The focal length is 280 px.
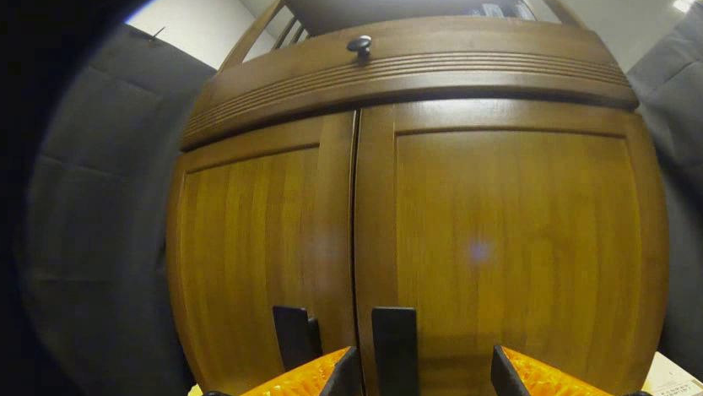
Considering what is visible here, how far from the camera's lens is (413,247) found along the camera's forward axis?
0.190 m

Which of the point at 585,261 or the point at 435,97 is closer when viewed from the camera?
the point at 585,261

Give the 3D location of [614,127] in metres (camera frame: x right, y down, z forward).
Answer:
(0.220, -0.087, 0.149)

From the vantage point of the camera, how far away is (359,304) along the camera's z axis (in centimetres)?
19.4

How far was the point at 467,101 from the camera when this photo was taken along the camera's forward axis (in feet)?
0.680

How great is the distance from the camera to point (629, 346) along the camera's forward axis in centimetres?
9.9

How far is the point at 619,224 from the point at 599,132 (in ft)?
0.309

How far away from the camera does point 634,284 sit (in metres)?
0.114

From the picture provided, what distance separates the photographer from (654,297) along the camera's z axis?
0.100 metres

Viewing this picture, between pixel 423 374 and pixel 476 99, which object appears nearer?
pixel 423 374

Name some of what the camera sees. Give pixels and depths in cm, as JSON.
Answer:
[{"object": "shoe cabinet", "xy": [426, 263], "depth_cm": 18.4}]

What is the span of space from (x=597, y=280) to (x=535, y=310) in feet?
0.190

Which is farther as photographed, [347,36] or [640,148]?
[347,36]

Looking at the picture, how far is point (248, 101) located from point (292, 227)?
0.194 m

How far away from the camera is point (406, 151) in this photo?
0.212 meters

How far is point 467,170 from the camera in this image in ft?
0.622

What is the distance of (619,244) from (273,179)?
1.006 feet

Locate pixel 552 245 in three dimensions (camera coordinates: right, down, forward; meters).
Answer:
(0.141, 0.035, 0.152)
